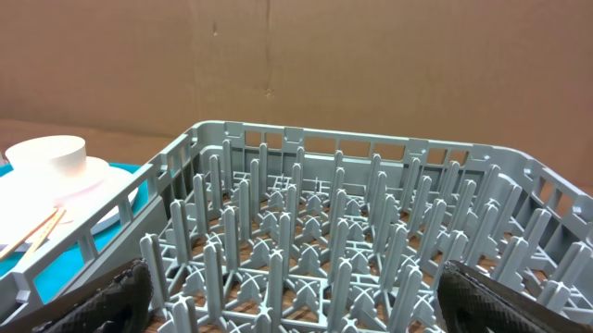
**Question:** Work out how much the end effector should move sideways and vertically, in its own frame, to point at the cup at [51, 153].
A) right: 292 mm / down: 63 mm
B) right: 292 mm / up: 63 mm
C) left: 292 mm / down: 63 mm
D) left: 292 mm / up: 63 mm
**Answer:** C

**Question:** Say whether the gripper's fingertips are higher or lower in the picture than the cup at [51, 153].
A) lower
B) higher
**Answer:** A

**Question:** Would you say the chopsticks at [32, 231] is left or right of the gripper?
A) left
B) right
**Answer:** A

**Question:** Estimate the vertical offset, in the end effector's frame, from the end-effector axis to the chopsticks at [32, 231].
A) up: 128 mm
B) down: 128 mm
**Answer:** B

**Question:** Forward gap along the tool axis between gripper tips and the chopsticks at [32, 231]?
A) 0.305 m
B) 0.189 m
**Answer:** B

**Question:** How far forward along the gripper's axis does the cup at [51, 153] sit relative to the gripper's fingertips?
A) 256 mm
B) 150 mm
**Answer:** A

